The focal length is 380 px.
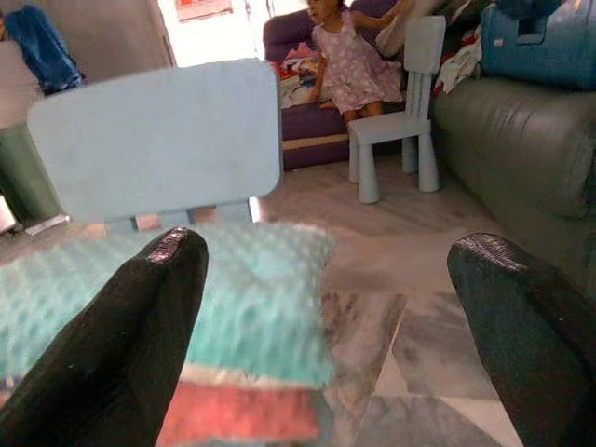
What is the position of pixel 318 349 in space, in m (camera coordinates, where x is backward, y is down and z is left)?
(-0.303, 0.103, -0.015)

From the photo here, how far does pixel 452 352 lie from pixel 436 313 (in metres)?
0.127

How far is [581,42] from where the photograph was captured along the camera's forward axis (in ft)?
2.479

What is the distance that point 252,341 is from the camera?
30.8 cm

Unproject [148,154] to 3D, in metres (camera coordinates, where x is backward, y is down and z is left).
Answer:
(-0.546, -0.097, 0.218)

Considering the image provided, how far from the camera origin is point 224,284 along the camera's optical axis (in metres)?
0.344

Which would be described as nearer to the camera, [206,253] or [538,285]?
[538,285]

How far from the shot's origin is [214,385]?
0.330 meters

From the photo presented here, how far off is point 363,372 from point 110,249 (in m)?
0.613

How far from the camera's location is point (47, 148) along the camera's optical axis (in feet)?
1.847

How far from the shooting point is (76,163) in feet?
1.849

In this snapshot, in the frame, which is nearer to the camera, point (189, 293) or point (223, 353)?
point (189, 293)

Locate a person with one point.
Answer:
[349, 56]

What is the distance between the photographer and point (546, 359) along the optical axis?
0.066m

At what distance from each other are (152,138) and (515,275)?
1.784ft

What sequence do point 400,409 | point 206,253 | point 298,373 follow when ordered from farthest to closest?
1. point 400,409
2. point 298,373
3. point 206,253

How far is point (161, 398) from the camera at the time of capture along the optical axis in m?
0.070

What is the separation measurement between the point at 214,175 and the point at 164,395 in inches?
19.32
